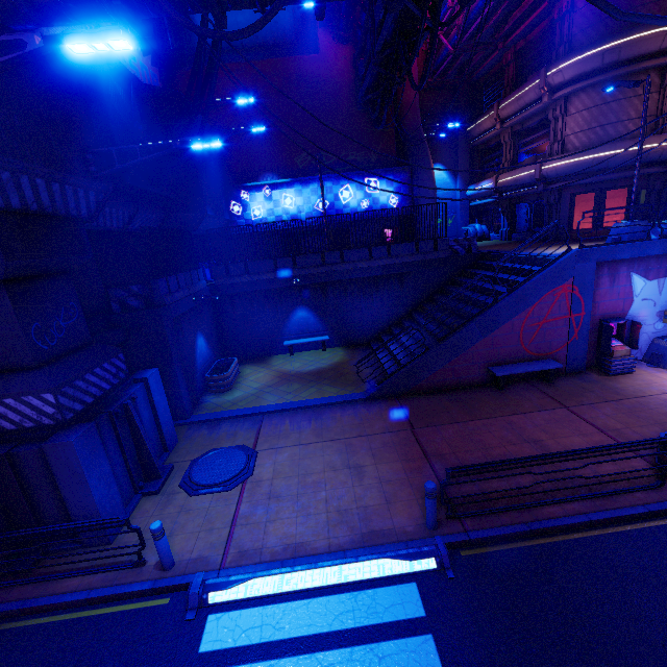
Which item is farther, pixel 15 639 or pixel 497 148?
pixel 497 148

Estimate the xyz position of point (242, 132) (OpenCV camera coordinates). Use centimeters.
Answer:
(-597, -1314, 2184)

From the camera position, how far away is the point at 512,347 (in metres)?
12.5

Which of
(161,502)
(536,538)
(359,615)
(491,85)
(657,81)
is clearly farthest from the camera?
(491,85)

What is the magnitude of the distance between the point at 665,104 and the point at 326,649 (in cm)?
2531

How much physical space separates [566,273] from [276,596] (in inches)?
509

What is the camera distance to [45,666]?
18.1ft

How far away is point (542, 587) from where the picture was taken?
5809mm

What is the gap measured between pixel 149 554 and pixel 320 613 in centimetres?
393

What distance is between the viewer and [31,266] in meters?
7.11

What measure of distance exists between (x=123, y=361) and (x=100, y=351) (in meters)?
0.81

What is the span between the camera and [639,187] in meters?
17.5

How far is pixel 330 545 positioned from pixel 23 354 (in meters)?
7.62

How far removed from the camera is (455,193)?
96.5 ft

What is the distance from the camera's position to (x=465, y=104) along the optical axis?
27.1 meters

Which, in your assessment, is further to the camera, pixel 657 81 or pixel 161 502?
pixel 657 81

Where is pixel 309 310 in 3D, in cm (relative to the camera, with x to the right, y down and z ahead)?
(-133, -127, 1808)

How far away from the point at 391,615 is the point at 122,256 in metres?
14.5

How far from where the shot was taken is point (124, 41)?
3996mm

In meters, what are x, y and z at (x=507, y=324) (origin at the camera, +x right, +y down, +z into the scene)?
(6.36, -0.32, 12.23)

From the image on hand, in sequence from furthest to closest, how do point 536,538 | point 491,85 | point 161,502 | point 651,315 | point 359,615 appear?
point 491,85 → point 651,315 → point 161,502 → point 536,538 → point 359,615

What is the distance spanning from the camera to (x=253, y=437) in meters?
11.1
